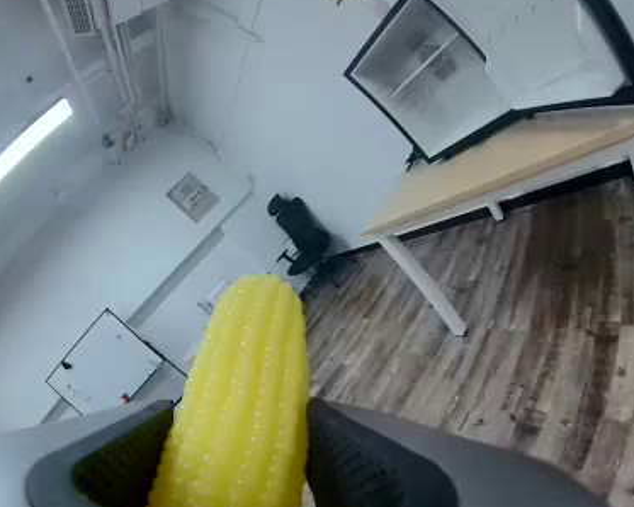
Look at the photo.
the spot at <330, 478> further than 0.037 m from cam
yes
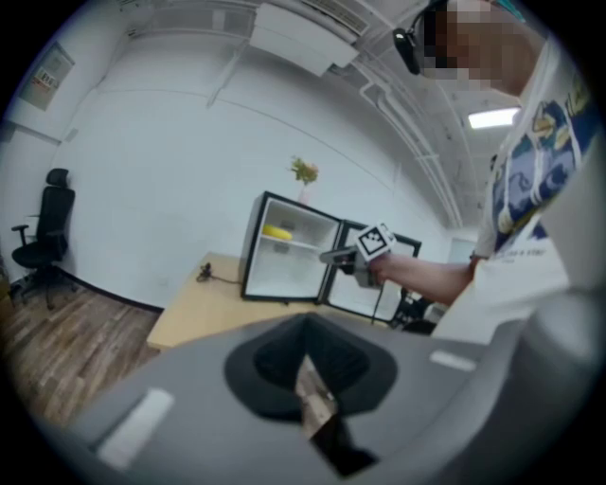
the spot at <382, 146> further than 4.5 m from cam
no
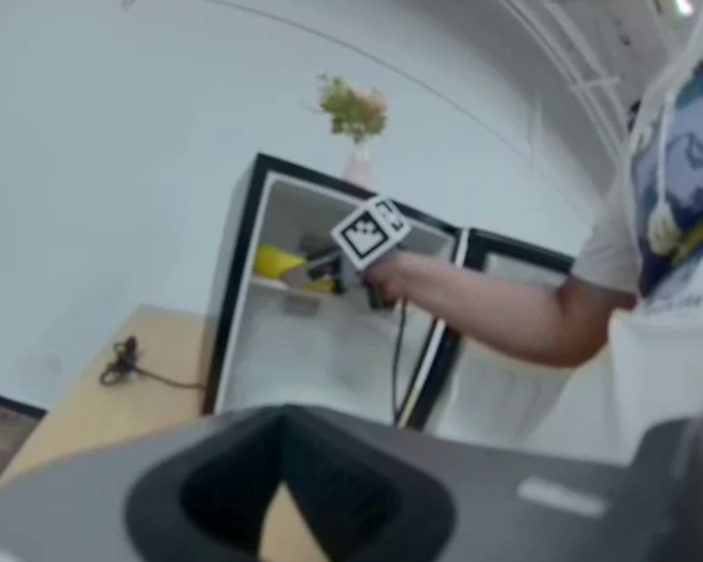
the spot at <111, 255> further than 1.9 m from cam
no
